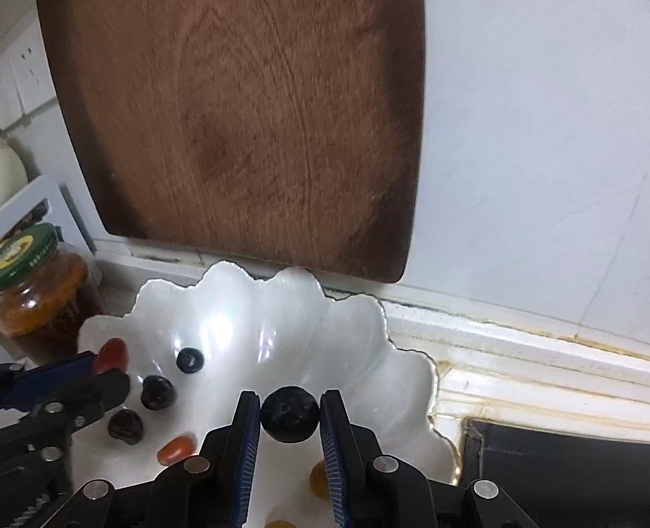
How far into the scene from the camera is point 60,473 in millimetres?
63

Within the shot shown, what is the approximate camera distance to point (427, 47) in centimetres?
14.3

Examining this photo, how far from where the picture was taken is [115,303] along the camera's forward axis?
334mm

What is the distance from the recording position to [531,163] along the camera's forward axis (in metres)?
0.162

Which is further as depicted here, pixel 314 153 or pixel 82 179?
pixel 82 179

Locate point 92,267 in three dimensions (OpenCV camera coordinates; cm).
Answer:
(-27.9, -0.5, 34.0)

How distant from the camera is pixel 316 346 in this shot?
25.0cm

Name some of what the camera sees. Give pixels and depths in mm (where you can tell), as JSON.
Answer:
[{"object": "black stove", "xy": [586, 470]}, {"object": "dark blueberry", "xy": [289, 415], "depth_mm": 111}]

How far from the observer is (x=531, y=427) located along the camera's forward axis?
20.7 centimetres

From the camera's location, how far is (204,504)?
6.0 cm

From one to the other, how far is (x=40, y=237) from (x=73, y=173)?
127mm

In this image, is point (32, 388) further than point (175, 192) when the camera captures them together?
No

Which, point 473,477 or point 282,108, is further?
point 473,477

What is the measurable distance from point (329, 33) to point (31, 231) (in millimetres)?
271

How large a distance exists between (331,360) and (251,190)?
0.133 m

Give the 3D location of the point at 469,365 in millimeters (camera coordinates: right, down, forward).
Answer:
(122, 80, 254)

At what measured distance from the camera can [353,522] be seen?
5.9 cm

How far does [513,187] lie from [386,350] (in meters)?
0.132
